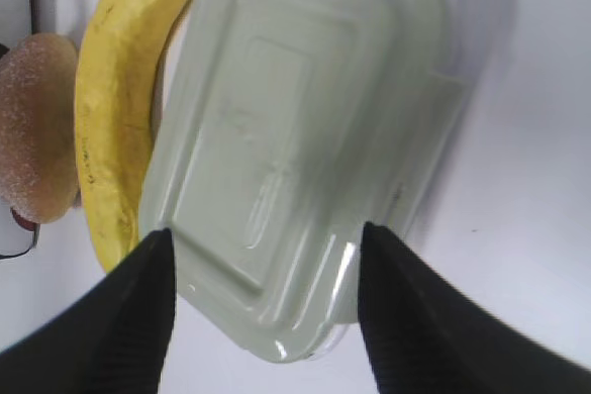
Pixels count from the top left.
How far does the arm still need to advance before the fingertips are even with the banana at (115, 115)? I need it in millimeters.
roughly 157 millimeters
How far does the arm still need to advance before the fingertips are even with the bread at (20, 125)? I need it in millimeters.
roughly 168 millimeters
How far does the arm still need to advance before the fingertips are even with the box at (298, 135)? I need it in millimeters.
roughly 52 millimeters
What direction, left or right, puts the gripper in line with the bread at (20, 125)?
left
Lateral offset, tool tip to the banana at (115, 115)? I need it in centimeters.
left 7.8 centimeters
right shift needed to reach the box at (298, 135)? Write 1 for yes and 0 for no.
1
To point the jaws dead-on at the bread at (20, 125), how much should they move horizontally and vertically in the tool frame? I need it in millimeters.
left 135 millimeters / down 27 millimeters
